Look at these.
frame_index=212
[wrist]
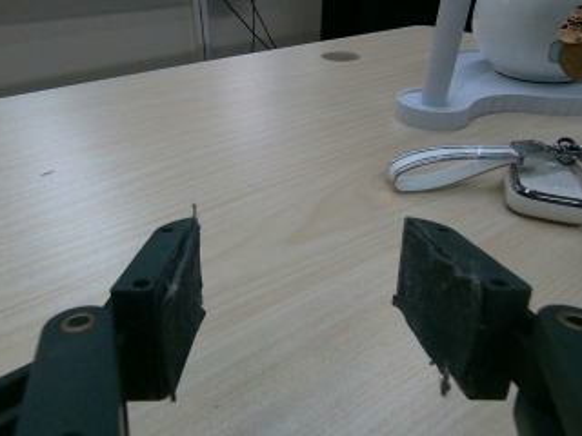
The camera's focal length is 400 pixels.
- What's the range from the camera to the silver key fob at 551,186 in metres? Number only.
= 0.220
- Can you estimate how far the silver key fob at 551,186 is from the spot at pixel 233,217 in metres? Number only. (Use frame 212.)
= 0.173
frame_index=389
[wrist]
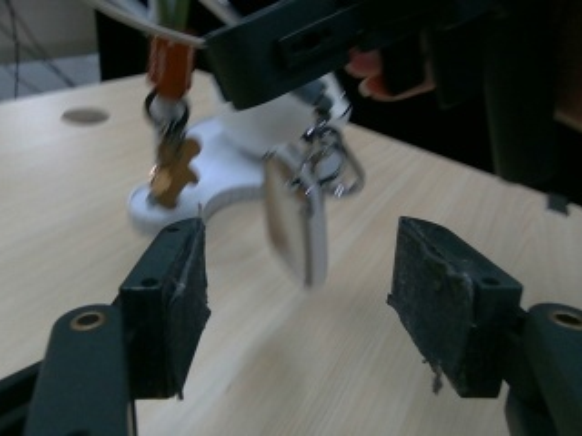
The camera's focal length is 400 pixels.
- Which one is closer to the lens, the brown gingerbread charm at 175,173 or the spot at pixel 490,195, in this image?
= brown gingerbread charm at 175,173
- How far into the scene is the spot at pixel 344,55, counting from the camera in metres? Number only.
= 0.128
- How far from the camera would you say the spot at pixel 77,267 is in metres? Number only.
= 0.241
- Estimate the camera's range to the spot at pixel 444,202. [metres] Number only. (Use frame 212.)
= 0.234
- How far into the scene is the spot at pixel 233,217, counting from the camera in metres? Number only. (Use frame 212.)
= 0.218
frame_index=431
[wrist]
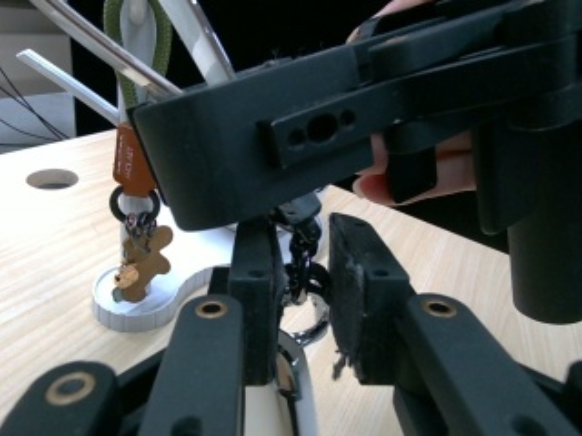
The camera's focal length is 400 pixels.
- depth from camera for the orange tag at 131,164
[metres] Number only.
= 0.210
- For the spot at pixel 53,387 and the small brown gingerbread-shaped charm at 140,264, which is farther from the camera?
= small brown gingerbread-shaped charm at 140,264
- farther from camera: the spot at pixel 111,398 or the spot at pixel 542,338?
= spot at pixel 542,338
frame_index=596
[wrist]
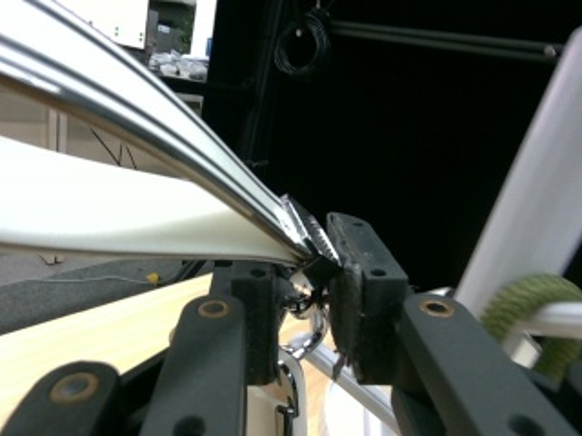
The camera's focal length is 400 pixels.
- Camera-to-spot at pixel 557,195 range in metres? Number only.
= 0.094
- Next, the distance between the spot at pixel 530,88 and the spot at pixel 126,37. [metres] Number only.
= 1.588
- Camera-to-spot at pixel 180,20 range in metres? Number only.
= 2.688
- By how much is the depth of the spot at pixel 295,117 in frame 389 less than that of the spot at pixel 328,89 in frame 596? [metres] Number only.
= 0.854
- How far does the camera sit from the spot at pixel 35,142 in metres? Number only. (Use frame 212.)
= 0.295
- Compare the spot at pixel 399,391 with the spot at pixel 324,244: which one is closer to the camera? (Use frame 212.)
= spot at pixel 399,391
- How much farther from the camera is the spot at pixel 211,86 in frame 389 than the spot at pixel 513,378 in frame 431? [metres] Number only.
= 0.507
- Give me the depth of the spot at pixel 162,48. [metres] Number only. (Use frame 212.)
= 1.485
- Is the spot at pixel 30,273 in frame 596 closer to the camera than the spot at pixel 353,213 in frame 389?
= No
